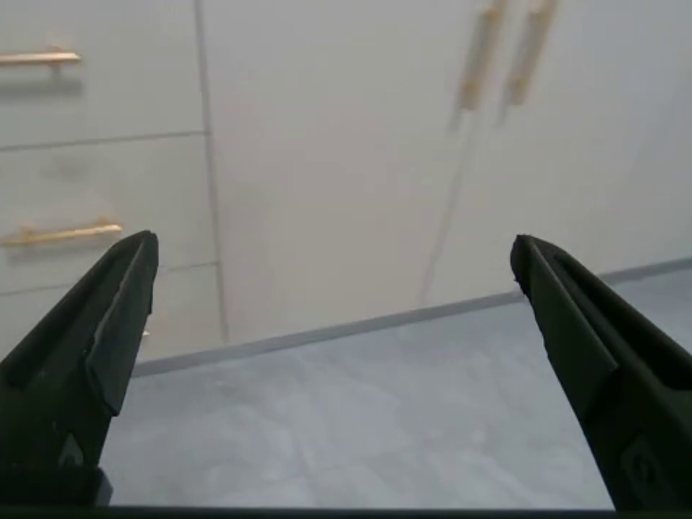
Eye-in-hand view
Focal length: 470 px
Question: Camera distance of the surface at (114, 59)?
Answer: 48.9 cm.

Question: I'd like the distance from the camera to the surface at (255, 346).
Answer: 95.9 cm.

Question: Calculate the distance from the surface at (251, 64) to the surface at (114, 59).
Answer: 15.3 cm.

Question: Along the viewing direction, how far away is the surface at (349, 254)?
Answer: 85.6 cm.

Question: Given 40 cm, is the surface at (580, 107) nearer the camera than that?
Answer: No.

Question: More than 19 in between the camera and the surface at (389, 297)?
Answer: Yes.

